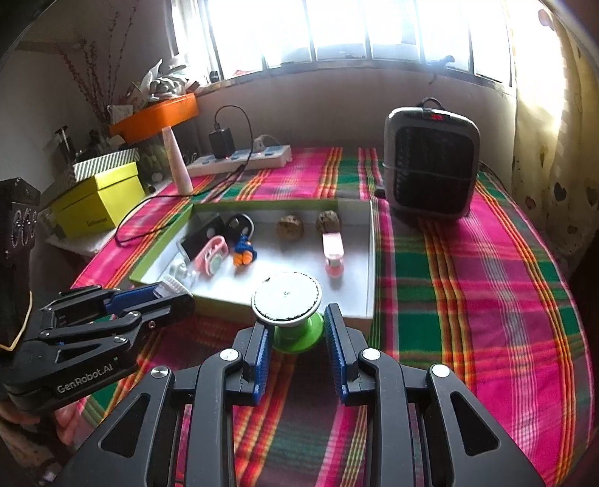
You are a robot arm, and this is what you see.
Query: Between the spot at pixel (x=197, y=287) and the spot at pixel (x=215, y=109), which is further from where the shot was taken?
(A) the spot at pixel (x=215, y=109)
(B) the spot at pixel (x=197, y=287)
Result: A
Query: From where this photo was taken, how far away is the spot at pixel (x=429, y=329)?
(A) 97 millimetres
(B) 157 millimetres
(C) 253 millimetres
(D) 60 millimetres
Result: B
Query: Is distance camera to the spot at pixel (x=157, y=126) smaller than 200 millimetres?
(A) No
(B) Yes
Result: A
Query: Is it the spot at pixel (x=370, y=175) or the spot at pixel (x=137, y=377) that's closer to the camera?
(A) the spot at pixel (x=370, y=175)
(B) the spot at pixel (x=137, y=377)
Result: B
Query: In the actual world, the spot at pixel (x=137, y=377) is how far from the spot at pixel (x=215, y=109)?
(A) 2586 millimetres
(B) 1328 millimetres
(C) 5034 millimetres
(D) 682 millimetres
Result: D
Query: Find the depth of the spot at pixel (x=332, y=224).
(A) 495 millimetres
(B) 236 millimetres
Result: B
Query: Between the spot at pixel (x=370, y=175) and the spot at pixel (x=429, y=329), how far is it?
(A) 165 millimetres
(B) 288 millimetres
(C) 505 millimetres
Result: B
Query: Could you tell me how far apart the spot at pixel (x=157, y=126) and the spot at pixel (x=332, y=224) really are?
(A) 529 millimetres
(B) 249 millimetres
(C) 1125 millimetres
Result: A
